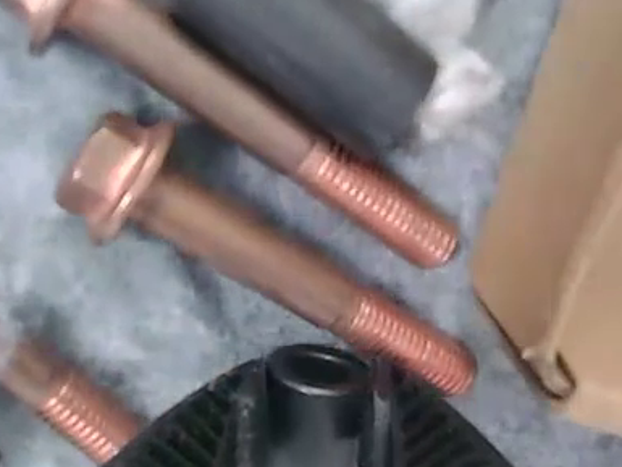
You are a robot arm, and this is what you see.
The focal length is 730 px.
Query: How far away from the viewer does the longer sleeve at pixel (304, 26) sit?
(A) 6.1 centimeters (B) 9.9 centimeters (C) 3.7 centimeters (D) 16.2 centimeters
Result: (B)
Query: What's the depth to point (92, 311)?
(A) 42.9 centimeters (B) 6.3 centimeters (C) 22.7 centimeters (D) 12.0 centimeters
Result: (D)
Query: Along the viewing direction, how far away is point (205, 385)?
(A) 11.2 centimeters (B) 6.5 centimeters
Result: (A)
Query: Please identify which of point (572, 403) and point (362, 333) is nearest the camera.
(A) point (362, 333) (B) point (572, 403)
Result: (B)
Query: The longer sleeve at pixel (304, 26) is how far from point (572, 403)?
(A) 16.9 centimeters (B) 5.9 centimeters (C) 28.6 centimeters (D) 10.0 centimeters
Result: (B)
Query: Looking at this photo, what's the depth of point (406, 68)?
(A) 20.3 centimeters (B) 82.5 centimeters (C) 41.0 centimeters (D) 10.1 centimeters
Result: (D)
